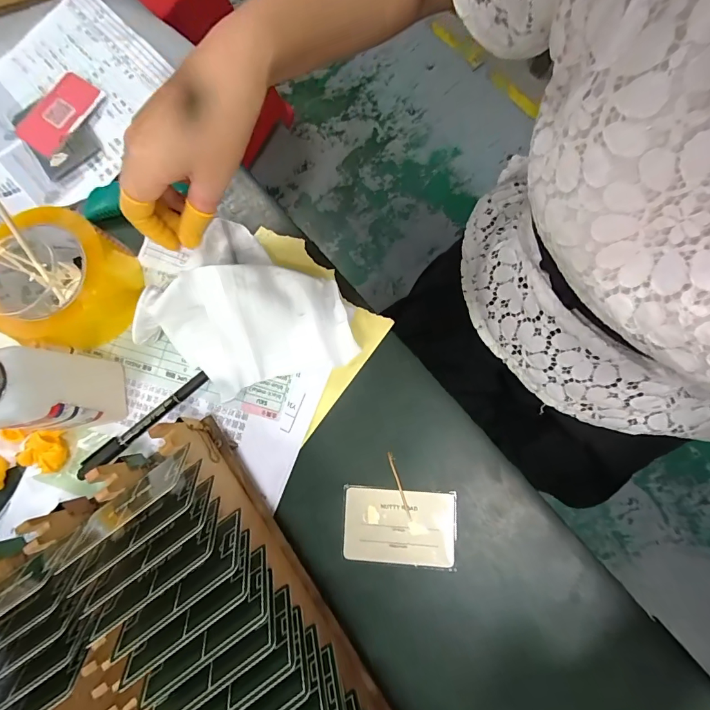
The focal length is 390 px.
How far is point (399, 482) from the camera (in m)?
0.31
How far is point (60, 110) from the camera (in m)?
0.39
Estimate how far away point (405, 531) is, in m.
0.30
